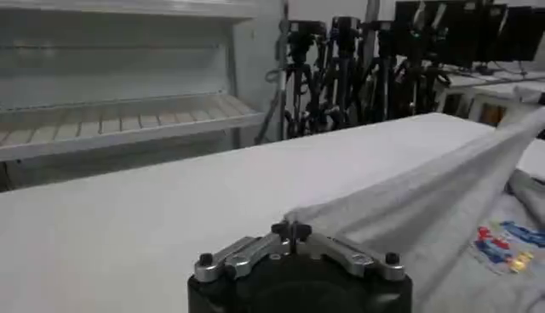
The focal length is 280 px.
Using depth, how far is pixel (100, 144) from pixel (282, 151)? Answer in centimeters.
~58.3 cm
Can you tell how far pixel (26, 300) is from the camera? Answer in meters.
~0.274 m
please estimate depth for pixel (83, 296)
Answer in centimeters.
~28.0 cm
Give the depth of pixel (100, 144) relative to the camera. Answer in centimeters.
~83.4 cm
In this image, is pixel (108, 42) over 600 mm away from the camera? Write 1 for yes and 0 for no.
1
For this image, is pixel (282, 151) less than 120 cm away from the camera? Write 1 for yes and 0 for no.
1
